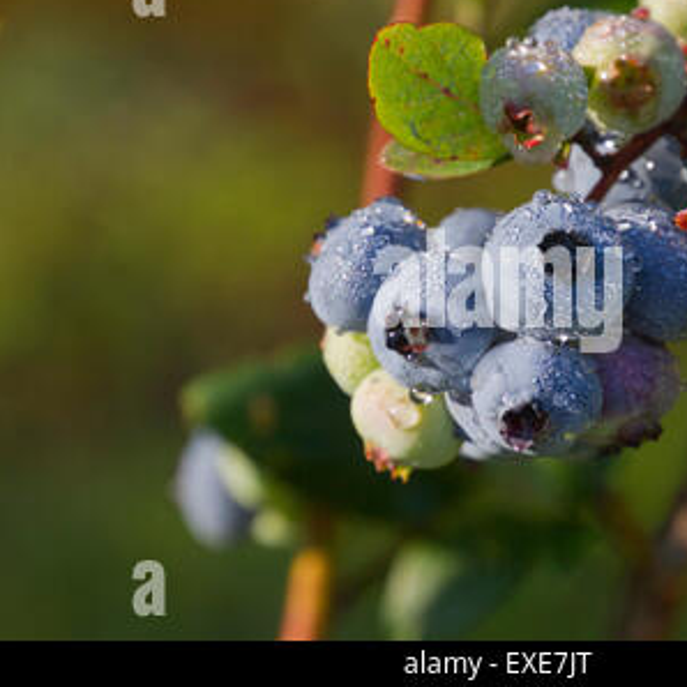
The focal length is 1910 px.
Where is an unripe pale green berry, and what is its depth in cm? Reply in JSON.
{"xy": [533, 97], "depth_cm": 16.1}
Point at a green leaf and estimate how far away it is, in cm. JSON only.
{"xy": [307, 436], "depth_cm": 24.1}
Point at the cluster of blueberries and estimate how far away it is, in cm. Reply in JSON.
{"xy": [549, 358], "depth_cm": 15.9}
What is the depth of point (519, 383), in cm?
15.8
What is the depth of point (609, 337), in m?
0.163
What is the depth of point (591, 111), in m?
0.169
